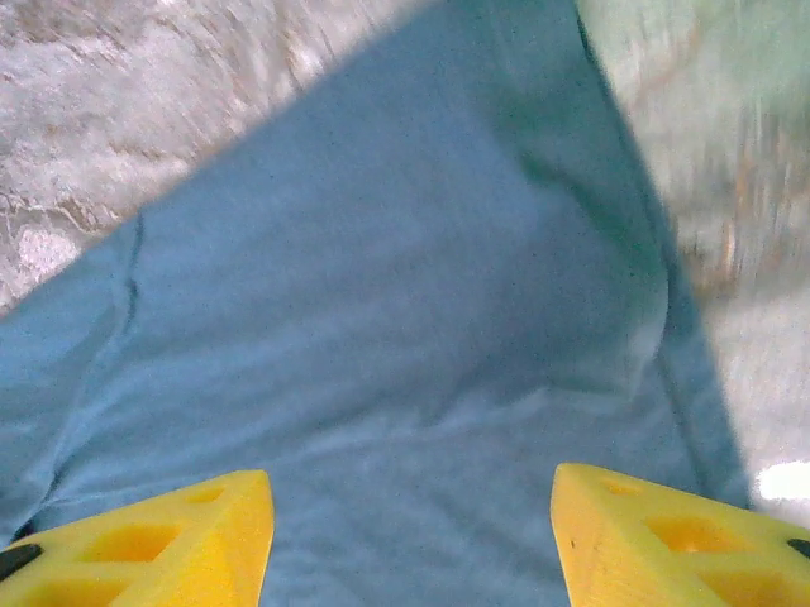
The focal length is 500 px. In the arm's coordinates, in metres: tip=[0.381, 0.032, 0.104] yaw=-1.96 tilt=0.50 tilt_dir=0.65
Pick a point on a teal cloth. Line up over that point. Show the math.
Teal cloth: at (380, 278)
Where the gripper would land: (519, 358)
Gap right in the image: about -0.054 m
Gap up in the image: about 0.026 m
Image right, in the arm's axes = (cos(yaw), sin(yaw)) = (cos(-1.96), sin(-1.96)) = (-0.379, -0.925)
Image up, in the arm's axes = (-sin(yaw), cos(yaw)) = (0.925, -0.379)
Move = gap right * image right + gap up * image up = -0.054 * (-0.379, -0.925) + 0.026 * (0.925, -0.379) = (0.045, 0.040) m
Goal = tip + move = (0.381, 0.032) + (0.045, 0.040) = (0.426, 0.072) m
Length of the move = sqrt(0.045^2 + 0.040^2) = 0.060 m
Lined up before the move (within 0.02 m)? 0.060 >= 0.02, so no
